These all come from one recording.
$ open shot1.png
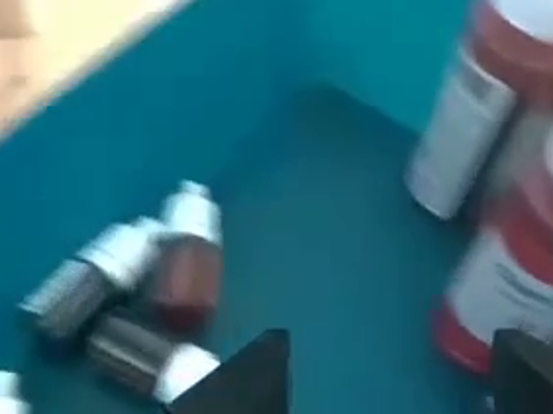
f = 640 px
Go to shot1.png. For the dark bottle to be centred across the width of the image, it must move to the right.
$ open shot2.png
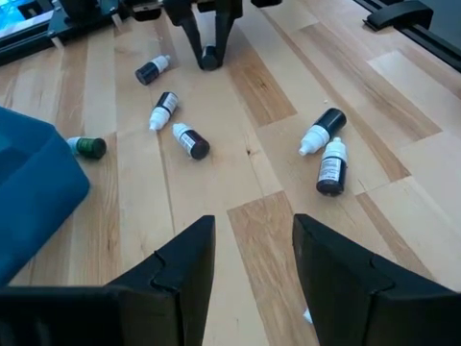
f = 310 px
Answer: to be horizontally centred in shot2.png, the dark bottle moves left.
